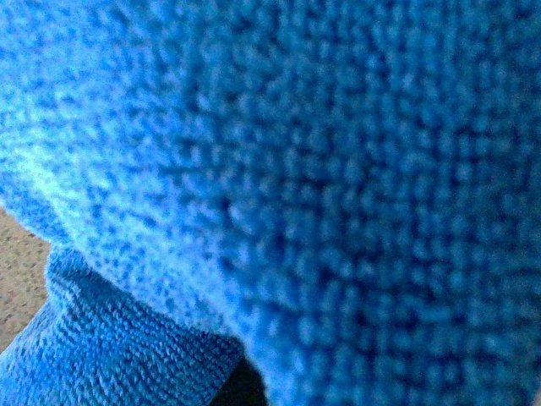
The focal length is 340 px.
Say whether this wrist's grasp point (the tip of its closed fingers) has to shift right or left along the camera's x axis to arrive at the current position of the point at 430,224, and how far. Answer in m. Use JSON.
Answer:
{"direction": "right", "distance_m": 0.024}

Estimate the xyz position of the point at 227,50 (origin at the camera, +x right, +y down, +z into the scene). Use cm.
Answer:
(-0.8, -3.1, 6.5)

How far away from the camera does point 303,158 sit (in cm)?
6.8

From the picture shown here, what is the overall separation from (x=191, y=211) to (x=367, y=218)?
0.034 meters

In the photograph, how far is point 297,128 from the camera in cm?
6.9

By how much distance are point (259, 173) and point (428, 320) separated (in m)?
0.042

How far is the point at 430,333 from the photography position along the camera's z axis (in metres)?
0.060

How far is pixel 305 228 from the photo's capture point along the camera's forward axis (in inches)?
2.53

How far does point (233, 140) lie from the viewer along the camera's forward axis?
0.067 meters

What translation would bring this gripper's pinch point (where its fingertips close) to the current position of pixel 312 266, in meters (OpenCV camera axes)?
(0.000, -0.012, -0.038)

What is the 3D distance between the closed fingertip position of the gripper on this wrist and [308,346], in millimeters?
40

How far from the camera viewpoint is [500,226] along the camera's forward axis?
0.223ft

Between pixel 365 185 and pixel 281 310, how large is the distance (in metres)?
0.029

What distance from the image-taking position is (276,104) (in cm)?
6.9

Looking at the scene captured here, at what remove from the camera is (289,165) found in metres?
0.067

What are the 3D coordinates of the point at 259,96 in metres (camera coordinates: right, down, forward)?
(-0.002, -0.023, 0.069)

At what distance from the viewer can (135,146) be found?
0.065 m

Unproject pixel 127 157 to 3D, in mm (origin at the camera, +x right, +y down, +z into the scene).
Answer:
(-28, -10, 65)

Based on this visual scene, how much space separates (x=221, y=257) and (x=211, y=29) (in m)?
0.043

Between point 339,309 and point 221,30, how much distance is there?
57 mm
